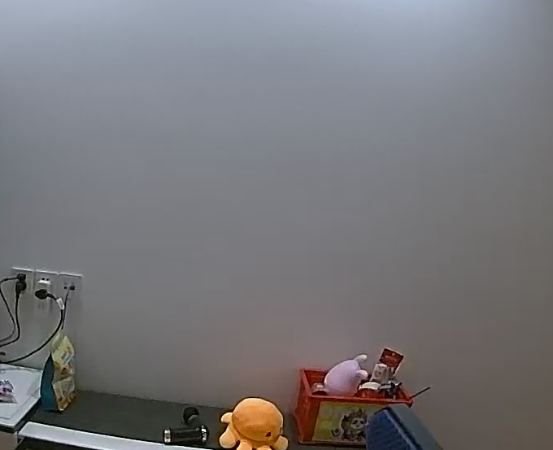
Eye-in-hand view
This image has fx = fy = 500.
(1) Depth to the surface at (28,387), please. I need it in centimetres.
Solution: 133 cm.
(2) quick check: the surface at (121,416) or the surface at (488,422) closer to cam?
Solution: The surface at (121,416).
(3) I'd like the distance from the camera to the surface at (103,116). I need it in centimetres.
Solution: 145 cm.
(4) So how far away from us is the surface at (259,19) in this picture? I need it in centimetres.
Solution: 148 cm.
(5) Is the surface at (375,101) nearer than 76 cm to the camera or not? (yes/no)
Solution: No.
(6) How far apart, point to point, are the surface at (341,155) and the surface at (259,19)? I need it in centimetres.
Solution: 49 cm.
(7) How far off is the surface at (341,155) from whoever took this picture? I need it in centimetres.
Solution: 153 cm.
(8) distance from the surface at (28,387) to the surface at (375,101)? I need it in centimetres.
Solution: 139 cm.
